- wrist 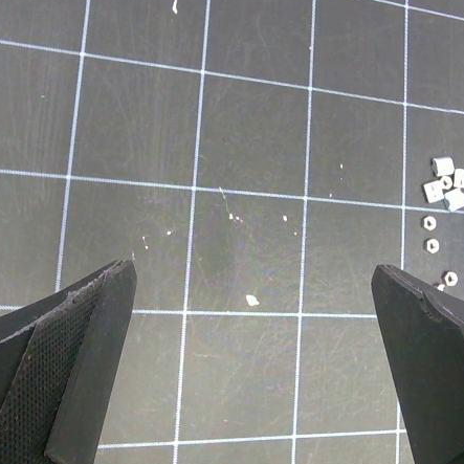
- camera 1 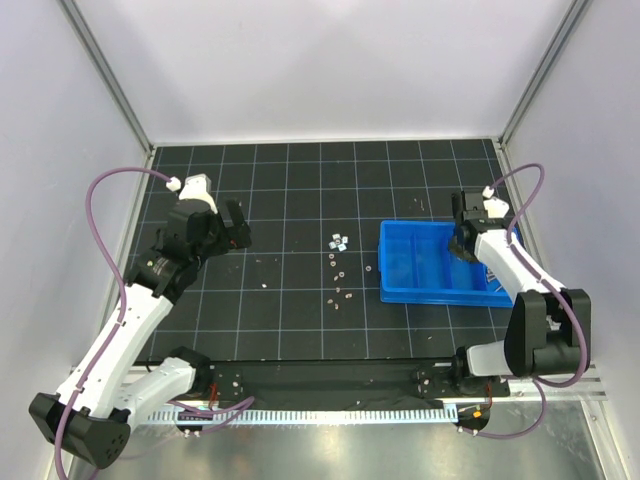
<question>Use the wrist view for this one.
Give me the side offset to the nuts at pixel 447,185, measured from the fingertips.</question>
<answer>right 7.7 in</answer>
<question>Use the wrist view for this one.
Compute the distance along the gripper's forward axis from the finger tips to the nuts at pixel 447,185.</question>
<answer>8.4 in</answer>
